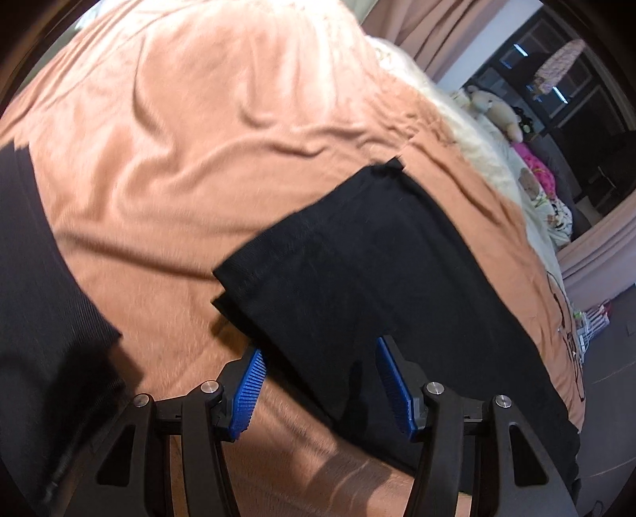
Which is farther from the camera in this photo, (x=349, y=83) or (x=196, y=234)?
(x=349, y=83)

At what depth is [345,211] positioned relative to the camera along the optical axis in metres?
0.178

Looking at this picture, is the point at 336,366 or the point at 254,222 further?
the point at 254,222

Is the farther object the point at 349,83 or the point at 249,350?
the point at 349,83

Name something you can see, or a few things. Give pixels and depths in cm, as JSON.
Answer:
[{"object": "pants", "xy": [378, 271], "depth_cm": 17.1}, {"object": "bed", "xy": [179, 139], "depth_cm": 15.4}]

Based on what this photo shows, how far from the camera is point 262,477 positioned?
8.3cm

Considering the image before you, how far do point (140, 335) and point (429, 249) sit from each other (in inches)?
9.06

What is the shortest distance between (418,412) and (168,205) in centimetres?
17.2

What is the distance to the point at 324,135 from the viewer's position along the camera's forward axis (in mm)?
245

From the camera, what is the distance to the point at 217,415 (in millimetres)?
64

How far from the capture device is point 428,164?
0.331 meters

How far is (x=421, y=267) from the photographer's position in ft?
0.643

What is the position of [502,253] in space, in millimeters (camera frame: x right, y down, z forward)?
(308, -37, 330)

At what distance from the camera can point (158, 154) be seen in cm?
14.1

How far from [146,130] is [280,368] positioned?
21.3 centimetres

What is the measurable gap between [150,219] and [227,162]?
3.22 inches

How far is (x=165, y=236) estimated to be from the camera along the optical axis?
12.4 cm

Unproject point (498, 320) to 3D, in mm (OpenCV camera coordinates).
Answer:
(211, 54, 231)
